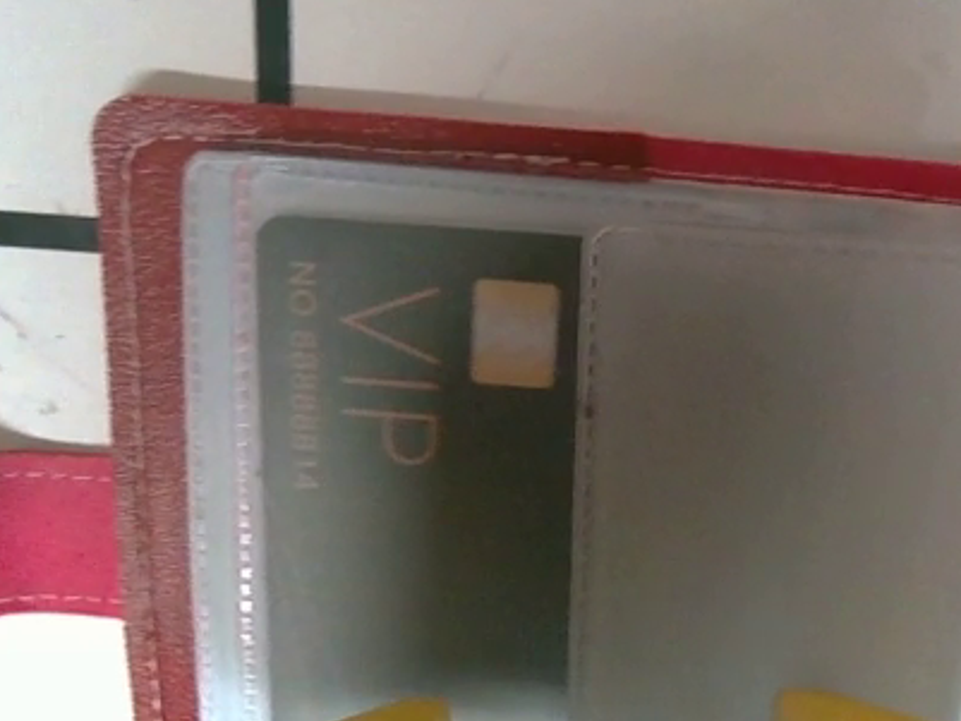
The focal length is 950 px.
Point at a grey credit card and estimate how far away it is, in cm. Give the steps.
Location: (413, 343)
Opposite edges: (264, 566), (568, 576)
Size in the image = √((568 − 264)² + (576 − 566)²) = 304 px
True size ≈ 3.4 cm
Depth = focal length × true size / size in the image = 950 × 3.4 / 304 = 10.6 cm
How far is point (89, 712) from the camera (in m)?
0.12
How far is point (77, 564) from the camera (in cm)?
11.5
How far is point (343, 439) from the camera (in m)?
0.10
